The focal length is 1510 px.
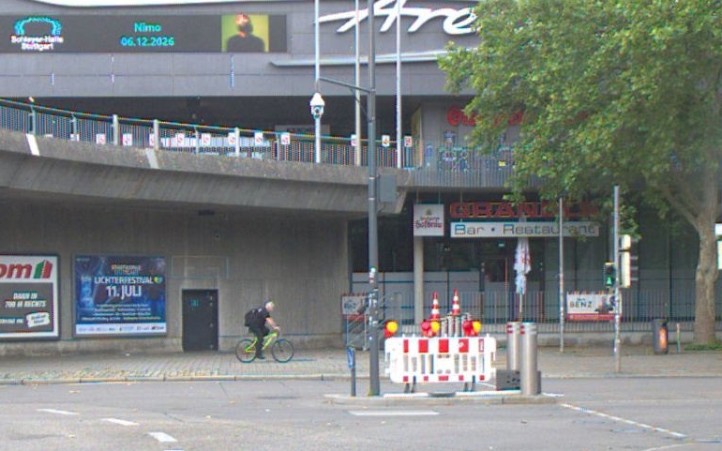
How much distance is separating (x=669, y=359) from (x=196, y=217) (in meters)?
17.9

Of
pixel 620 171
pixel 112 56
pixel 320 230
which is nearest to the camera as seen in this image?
pixel 620 171

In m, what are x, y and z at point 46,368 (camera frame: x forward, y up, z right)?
(44.65, -4.02, -9.36)

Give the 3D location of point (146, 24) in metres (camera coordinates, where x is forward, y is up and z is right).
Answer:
(63.96, 8.02, -8.98)

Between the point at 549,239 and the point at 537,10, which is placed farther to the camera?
the point at 549,239

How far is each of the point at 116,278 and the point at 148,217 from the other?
2471 millimetres

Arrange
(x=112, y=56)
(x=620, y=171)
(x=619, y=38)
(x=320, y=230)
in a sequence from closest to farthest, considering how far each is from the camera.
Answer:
1. (x=619, y=38)
2. (x=620, y=171)
3. (x=320, y=230)
4. (x=112, y=56)

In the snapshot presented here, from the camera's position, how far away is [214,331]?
5474cm

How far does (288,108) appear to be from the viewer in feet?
236

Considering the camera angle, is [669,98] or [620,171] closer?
[669,98]

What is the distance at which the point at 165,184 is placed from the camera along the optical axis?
48.4m

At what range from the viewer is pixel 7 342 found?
161ft

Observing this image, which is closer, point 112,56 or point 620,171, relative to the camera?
point 620,171

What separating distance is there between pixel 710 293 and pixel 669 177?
7662 mm

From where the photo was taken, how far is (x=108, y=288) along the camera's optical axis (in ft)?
169

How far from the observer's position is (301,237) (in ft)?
187

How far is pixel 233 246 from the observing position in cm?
5512

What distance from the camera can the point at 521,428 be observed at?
22.7 meters

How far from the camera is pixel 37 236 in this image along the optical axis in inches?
1975

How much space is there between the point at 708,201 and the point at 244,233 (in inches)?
661

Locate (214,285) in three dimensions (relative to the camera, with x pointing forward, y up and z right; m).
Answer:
(54.50, -2.08, -5.31)

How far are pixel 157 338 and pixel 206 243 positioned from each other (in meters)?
3.83

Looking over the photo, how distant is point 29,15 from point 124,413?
135 feet
